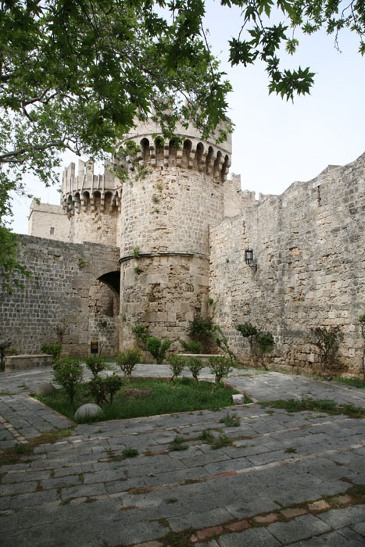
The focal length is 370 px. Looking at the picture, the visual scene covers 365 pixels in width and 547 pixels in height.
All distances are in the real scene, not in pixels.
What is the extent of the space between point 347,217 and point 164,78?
5.47 metres

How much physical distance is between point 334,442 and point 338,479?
3.46 ft

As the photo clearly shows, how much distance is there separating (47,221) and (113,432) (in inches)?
1128

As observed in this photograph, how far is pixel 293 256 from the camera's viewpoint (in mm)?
10969

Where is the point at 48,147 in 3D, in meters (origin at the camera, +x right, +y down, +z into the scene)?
(-3.98, -3.73, 10.98)

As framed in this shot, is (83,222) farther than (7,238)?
Yes

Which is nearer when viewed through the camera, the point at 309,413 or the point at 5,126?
the point at 309,413

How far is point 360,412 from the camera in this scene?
5504mm

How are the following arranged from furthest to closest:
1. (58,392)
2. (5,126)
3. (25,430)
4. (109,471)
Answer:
(5,126)
(58,392)
(25,430)
(109,471)

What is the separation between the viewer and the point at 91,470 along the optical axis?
11.8 feet

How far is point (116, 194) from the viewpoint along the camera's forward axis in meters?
20.5

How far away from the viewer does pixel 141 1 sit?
13.6ft

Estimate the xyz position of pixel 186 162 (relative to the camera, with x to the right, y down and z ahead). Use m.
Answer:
(0.16, -4.65, 15.48)

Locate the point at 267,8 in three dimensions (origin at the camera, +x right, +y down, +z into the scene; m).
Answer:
(0.76, -2.36, 3.30)

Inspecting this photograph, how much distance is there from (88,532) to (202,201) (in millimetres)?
14232

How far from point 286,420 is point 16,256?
42.7 ft

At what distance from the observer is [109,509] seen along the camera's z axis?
2.82 meters

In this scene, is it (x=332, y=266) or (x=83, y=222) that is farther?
(x=83, y=222)

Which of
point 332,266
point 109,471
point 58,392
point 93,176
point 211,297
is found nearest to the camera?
point 109,471

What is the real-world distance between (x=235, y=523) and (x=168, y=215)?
522 inches

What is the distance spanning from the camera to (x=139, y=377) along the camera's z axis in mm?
9141

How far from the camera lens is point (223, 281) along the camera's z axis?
14586mm

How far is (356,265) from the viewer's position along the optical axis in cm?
885
